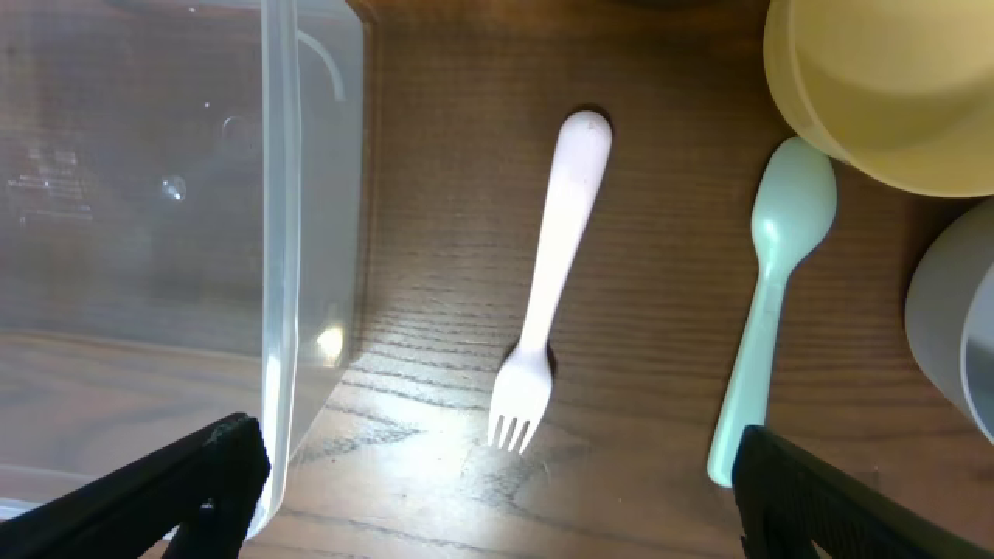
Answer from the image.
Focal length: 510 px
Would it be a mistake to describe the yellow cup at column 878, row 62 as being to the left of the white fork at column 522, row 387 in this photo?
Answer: Yes
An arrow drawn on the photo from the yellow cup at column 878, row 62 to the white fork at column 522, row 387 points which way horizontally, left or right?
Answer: Left
